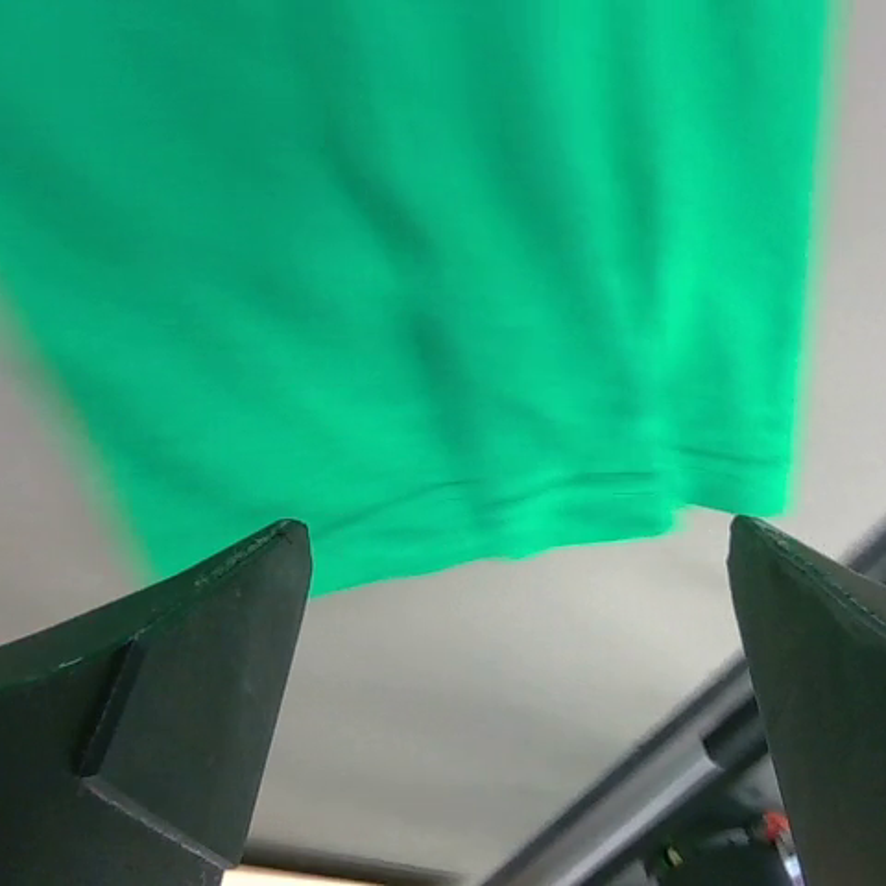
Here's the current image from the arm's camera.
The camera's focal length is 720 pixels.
L/R of the green cloth @ column 431, row 281 w.r.t. gripper: left
the green cloth @ column 431, row 281 along-axis offset from fingertips (metres): 0.07
